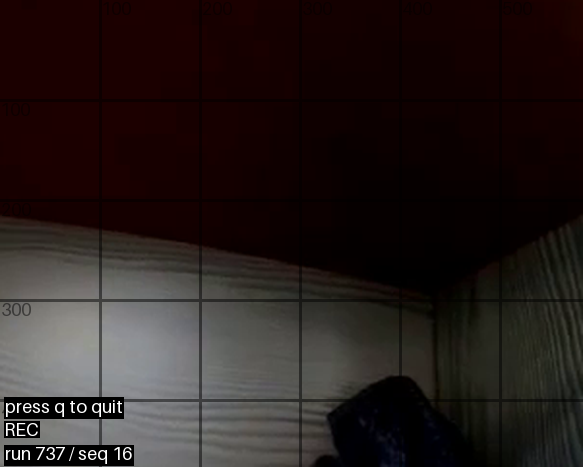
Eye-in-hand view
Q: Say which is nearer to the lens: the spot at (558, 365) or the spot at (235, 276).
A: The spot at (558, 365) is in front.
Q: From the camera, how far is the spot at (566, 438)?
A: It's roughly 4.3 cm from the lens.
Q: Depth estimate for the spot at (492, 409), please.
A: Maybe 7.5 cm.
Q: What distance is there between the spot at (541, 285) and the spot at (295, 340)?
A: approx 9.6 cm
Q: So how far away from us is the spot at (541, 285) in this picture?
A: Somewhere near 7.3 cm.
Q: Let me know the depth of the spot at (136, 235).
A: 12.3 cm or so.
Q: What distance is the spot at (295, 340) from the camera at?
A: Approximately 11.4 cm.
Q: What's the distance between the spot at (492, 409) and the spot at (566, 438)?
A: The distance is about 3.3 cm.
